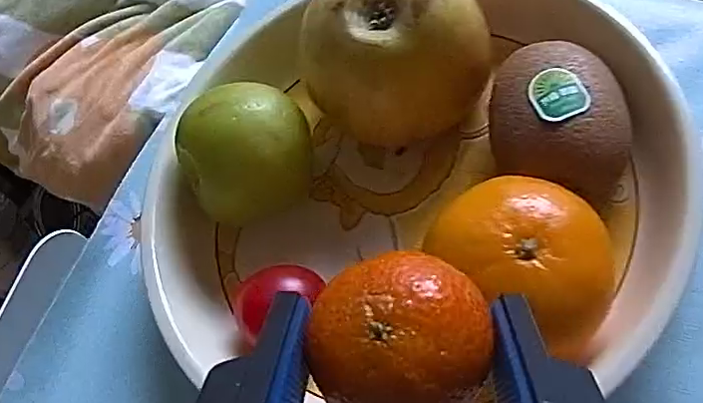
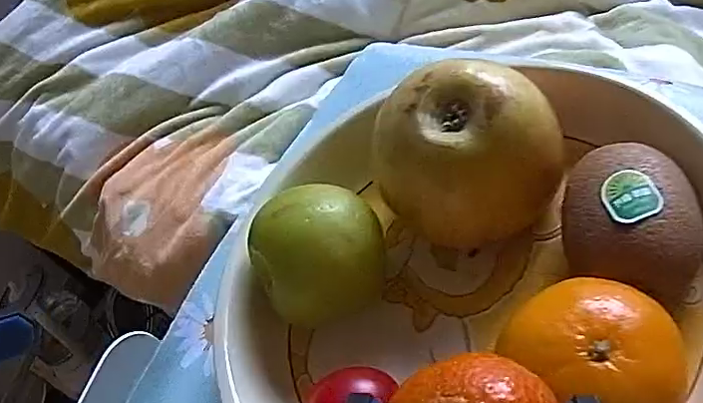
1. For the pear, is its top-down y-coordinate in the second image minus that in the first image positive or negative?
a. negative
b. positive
b. positive
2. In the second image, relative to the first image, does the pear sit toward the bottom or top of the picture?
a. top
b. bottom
b. bottom
